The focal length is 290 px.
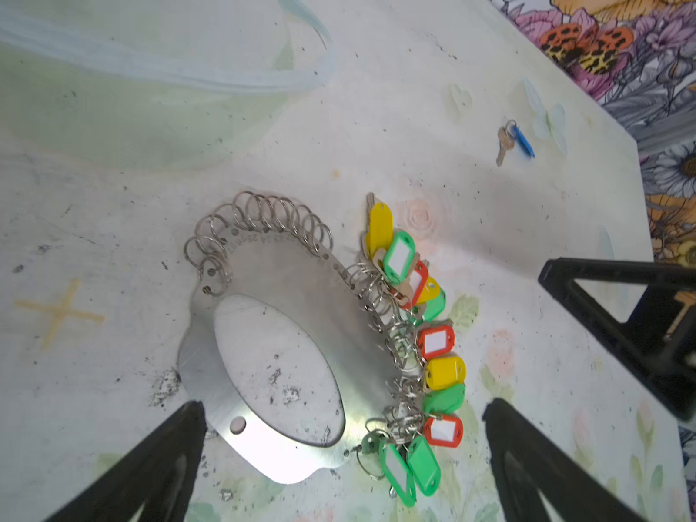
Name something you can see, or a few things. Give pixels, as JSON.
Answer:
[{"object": "keyring", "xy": [283, 279]}]

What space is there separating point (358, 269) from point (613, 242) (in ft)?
1.570

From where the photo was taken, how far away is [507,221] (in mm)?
334

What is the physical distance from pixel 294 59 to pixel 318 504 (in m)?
0.293

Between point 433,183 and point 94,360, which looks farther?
point 433,183

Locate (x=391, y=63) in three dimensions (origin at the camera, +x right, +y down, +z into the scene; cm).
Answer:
(4.2, -17.8, 27.7)

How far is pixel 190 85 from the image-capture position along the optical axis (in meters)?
0.184

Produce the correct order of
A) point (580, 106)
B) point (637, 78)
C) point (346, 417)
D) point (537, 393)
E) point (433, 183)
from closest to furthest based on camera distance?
point (346, 417) < point (433, 183) < point (537, 393) < point (580, 106) < point (637, 78)

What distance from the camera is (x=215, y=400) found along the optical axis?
168 millimetres

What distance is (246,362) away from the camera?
0.179 meters

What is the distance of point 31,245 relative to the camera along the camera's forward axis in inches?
5.47

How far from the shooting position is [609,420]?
0.380 m

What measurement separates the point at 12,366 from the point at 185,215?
0.097 metres

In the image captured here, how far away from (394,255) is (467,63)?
0.260 meters

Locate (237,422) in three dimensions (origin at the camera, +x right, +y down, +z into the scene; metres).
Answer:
(-0.064, 0.087, 0.172)

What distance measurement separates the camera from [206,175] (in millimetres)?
181

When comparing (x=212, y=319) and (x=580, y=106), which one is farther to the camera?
(x=580, y=106)

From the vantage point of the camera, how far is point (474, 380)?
272 millimetres
